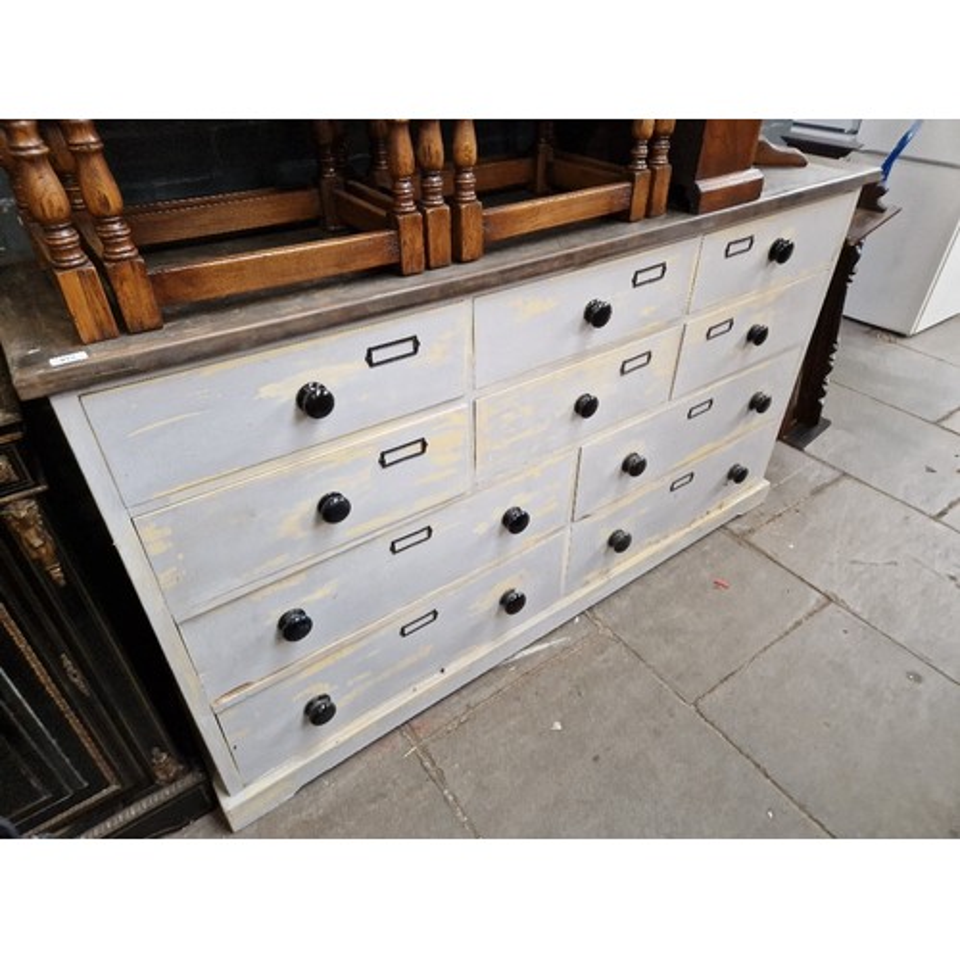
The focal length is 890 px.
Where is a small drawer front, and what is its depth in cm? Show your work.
Pixel: (373, 578)
Edge pixels: (196, 663), (573, 482)
Apparent size = sqrt((573 - 196)^2 + (663 - 482)^2) = 418 px
Physical size: about 72.2 cm
Distance from the camera = focal length * physical size / apparent size = 890 * 72.2 / 418 = 153.7 cm
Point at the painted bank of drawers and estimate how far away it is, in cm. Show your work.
Pixel: (442, 482)
Edge pixels: (154, 621), (851, 212)
Apparent size = sqrt((851 - 154)^2 + (621 - 212)^2) = 808 px
Physical size: about 141.3 cm
Distance from the camera = focal length * physical size / apparent size = 890 * 141.3 / 808 = 155.6 cm
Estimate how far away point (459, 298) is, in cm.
134.6
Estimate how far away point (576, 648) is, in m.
2.007
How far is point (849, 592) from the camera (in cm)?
214.9
